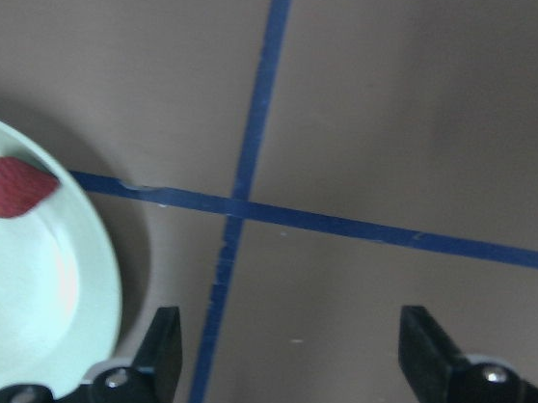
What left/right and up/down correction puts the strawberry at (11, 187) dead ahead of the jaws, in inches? 5.0 inches left, 1.6 inches up.
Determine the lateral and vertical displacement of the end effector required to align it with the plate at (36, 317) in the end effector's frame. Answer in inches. 5.4 inches left, 1.5 inches down.
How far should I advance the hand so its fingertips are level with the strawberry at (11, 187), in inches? 2.2 inches.
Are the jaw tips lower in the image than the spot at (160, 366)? No.
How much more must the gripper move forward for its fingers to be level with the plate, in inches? 3.3 inches.
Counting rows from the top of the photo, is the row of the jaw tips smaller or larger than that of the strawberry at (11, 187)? Larger.
